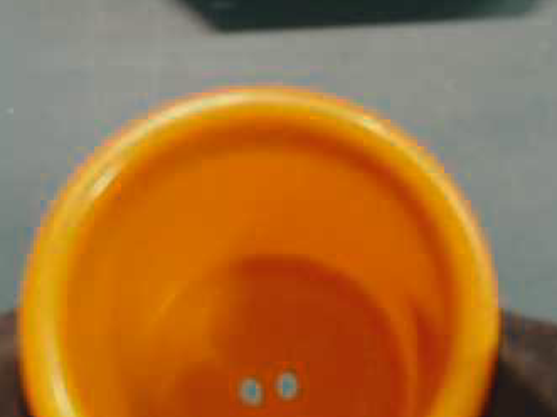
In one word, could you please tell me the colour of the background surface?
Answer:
Grey
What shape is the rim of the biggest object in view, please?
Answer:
Round
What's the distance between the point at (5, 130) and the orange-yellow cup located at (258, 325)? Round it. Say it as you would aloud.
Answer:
Ten centimetres
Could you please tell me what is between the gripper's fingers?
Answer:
An orange cup-like container
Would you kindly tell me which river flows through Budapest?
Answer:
The Danube
